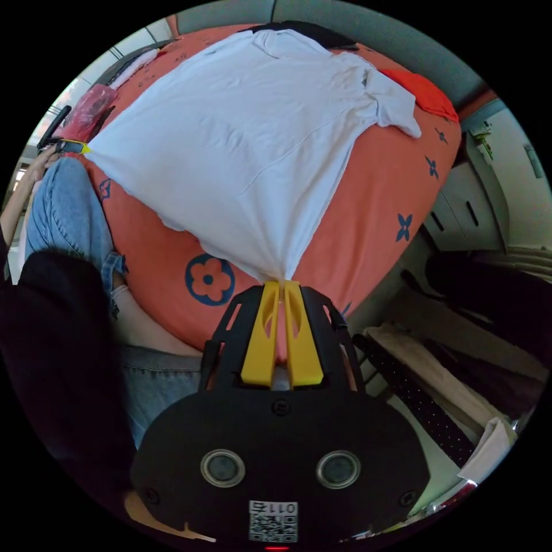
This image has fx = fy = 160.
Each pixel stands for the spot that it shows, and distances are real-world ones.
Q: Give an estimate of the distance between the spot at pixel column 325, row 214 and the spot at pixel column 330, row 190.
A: 35 millimeters
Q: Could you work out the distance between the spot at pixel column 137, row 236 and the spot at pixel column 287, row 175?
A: 266 millimeters
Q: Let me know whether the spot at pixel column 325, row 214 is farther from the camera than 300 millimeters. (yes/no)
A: no
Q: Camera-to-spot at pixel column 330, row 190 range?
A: 189 millimeters
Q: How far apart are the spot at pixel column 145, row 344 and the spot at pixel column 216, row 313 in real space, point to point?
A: 164 millimeters
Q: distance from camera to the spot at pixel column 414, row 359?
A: 475 millimeters
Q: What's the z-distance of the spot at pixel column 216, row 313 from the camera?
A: 237 millimeters
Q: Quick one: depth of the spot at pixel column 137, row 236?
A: 215 millimeters
